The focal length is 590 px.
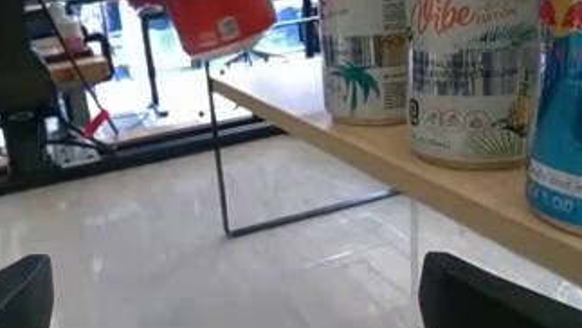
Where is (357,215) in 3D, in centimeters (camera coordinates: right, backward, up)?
(6.2, -59.3, -5.1)

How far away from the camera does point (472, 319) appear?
3.70 inches

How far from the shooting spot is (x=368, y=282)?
1.563ft

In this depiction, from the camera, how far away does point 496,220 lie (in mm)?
222

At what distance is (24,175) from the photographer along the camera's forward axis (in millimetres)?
736

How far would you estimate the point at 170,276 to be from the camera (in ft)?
1.662

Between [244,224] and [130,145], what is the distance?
313 mm

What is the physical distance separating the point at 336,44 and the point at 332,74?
0.058ft

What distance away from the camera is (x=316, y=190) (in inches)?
26.00

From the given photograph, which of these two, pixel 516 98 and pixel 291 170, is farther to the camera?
pixel 291 170

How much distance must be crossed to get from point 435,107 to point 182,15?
0.166 meters

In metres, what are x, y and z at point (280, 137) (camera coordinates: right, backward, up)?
(-0.019, -0.847, 0.037)

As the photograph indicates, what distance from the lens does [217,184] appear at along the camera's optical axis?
69.8 cm

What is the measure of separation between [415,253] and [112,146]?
474 mm

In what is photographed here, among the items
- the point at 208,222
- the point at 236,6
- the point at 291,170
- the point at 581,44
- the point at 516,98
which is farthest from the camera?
the point at 291,170

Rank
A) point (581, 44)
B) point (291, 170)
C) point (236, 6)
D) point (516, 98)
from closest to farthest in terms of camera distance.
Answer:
point (581, 44) → point (516, 98) → point (236, 6) → point (291, 170)

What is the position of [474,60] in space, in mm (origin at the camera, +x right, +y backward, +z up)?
(69, -244, 40)

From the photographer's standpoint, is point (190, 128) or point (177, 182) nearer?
point (177, 182)

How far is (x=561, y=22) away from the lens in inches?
7.22

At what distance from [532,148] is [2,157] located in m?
0.736

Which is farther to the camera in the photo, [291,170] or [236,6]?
[291,170]

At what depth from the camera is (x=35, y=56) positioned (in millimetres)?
648

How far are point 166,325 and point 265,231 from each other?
0.164 meters
